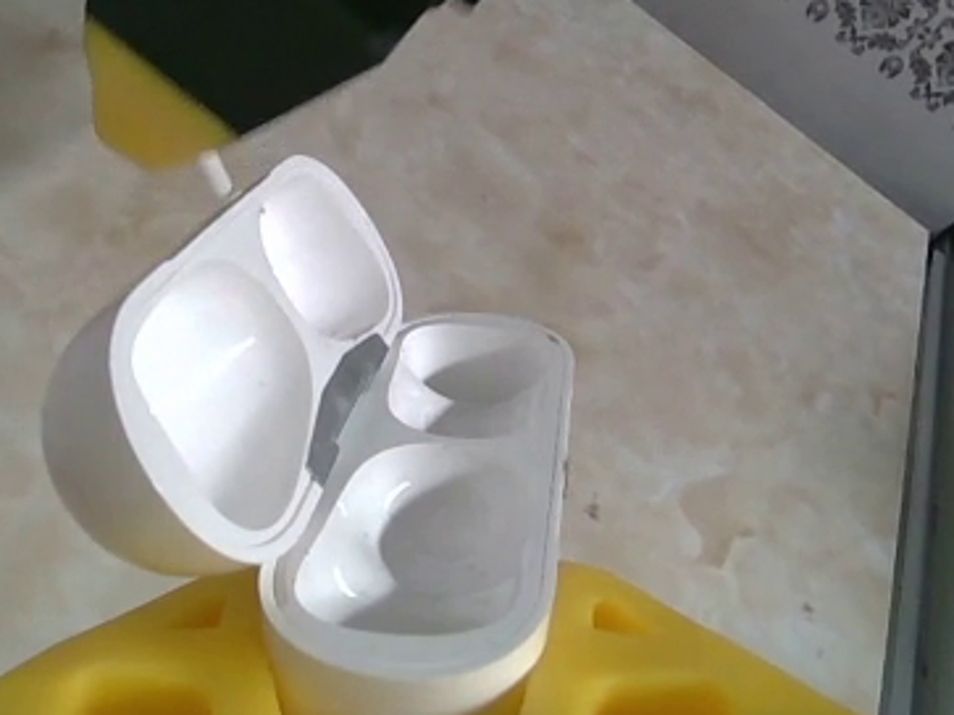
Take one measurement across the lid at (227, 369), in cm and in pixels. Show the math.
Physical size ≈ 2.2 cm
Endpoints: (148, 278), (322, 479)
Apparent size = √((322 - 148)² + (479 - 278)²) = 266 px
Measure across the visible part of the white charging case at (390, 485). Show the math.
Physical size ≈ 3.7 cm
Endpoints: (127, 293), (550, 601)
Apparent size = √((550 - 127)² + (601 - 293)²) = 523 px
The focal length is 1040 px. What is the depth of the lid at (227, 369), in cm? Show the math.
Depth = focal length · physical size / apparent size = 1040 · 2.2 / 266 = 8.6 cm
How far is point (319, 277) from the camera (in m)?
0.108
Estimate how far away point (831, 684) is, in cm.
33.2
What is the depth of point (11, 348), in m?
0.272
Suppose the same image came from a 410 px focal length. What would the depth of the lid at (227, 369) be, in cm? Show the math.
Depth = focal length · physical size / apparent size = 410 · 2.2 / 266 = 3.4 cm
